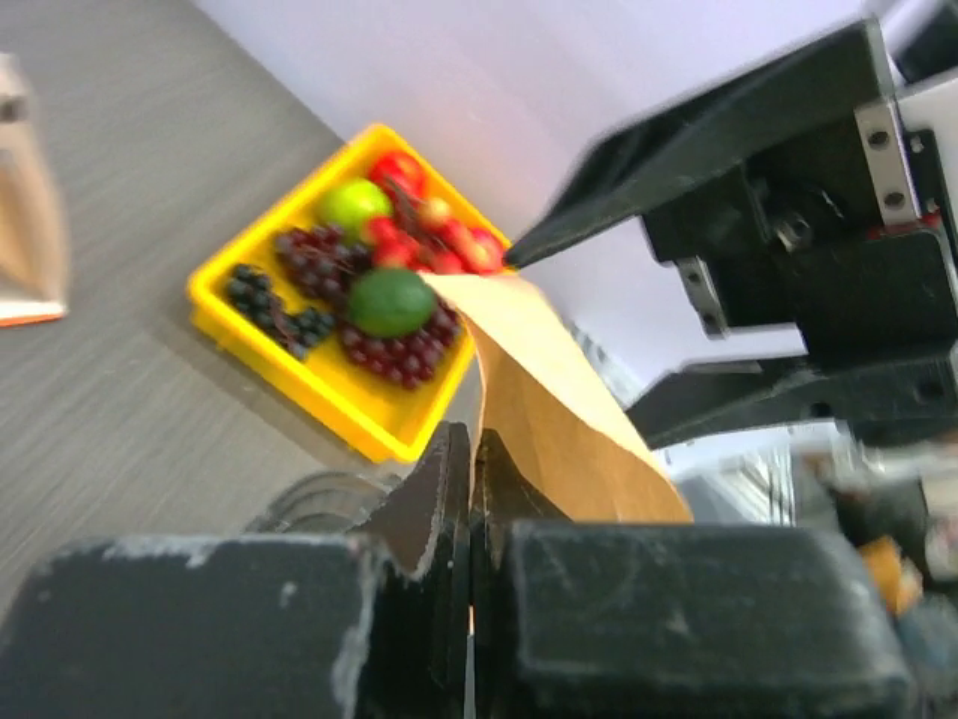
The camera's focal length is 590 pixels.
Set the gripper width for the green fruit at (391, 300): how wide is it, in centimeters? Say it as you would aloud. eight centimetres
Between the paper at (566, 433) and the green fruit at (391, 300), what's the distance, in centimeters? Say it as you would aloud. forty-three centimetres
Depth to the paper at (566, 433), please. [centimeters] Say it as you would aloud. fourteen centimetres
